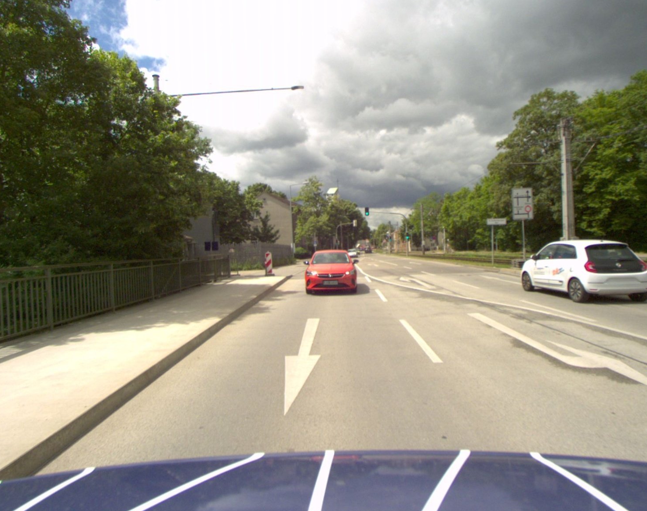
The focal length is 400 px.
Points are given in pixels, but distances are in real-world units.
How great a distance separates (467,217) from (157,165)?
6586cm

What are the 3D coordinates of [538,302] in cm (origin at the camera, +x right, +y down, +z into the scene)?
(577, 127, 1067)

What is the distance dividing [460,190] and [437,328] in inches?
2966

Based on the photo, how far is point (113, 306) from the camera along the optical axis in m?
9.41

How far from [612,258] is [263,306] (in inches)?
342

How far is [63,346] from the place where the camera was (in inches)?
265

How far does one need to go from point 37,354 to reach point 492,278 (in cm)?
1662

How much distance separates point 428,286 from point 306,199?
53442mm

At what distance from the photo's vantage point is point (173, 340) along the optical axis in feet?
22.7

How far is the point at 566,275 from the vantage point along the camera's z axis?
996 centimetres

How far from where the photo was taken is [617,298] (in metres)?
8.00

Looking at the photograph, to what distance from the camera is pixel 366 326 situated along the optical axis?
329 inches

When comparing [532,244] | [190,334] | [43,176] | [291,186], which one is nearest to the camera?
[190,334]

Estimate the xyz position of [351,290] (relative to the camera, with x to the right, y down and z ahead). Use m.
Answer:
(0.99, 1.23, 14.17)

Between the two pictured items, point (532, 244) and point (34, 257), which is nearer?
point (34, 257)

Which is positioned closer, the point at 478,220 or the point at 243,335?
the point at 243,335

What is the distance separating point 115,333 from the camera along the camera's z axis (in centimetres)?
778

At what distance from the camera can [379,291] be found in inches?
564

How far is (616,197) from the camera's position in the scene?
112 feet

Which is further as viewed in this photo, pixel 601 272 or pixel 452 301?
pixel 452 301

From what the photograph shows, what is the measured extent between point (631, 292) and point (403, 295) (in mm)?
6401

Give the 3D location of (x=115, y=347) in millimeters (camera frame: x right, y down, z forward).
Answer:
(-3365, 1483, 6558)

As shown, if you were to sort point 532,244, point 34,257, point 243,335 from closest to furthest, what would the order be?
point 243,335, point 34,257, point 532,244
